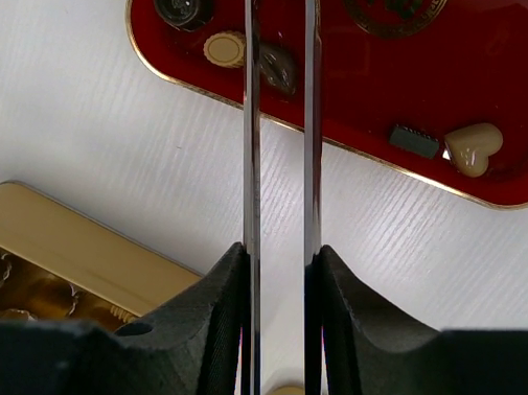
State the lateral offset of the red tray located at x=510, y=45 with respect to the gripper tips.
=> right 113 mm
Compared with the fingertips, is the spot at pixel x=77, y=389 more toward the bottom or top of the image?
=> bottom
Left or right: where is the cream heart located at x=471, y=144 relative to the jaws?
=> right
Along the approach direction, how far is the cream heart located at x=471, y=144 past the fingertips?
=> roughly 78 mm
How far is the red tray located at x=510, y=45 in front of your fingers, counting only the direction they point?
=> roughly 110 mm
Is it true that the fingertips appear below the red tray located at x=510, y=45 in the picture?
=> yes
